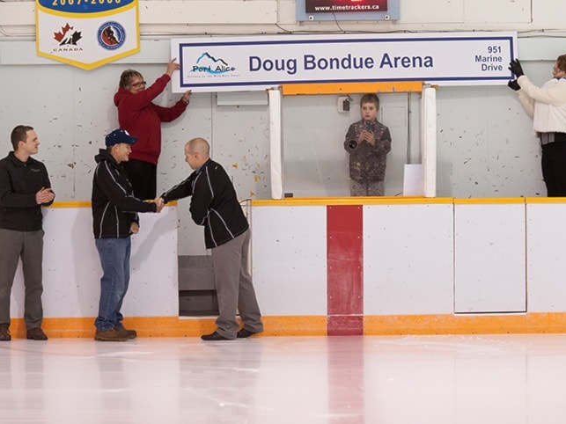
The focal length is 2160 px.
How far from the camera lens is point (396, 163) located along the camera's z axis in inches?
790

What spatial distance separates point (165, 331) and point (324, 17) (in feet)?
14.2

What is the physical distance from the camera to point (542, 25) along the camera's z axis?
70.2 feet

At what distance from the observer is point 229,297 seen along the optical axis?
1749cm

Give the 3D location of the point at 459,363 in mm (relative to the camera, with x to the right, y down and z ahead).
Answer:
(1227, 1058, 15059)

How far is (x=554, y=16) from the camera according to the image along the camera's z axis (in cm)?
2141

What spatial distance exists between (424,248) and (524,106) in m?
3.58

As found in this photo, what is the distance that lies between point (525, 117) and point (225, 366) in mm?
7653

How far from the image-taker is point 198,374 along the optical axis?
46.6ft

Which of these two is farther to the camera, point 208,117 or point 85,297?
point 208,117

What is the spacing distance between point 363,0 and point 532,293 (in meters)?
4.10

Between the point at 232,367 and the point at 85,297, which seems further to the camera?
the point at 85,297

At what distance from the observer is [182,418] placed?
1130 cm

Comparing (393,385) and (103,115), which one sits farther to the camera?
(103,115)

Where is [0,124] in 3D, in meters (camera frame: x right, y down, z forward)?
(-2.81, -0.87, 21.54)

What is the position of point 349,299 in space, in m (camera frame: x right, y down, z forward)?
(0.56, 0.75, 18.40)

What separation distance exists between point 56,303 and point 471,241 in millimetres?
3565

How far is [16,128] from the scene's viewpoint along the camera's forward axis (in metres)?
17.9

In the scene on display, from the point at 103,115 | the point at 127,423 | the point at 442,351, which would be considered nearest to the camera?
the point at 127,423

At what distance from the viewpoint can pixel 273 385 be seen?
13.3 meters

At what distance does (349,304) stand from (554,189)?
3439mm

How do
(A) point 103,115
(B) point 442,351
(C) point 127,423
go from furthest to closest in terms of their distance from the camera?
(A) point 103,115 > (B) point 442,351 > (C) point 127,423

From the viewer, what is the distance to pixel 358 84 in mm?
20920
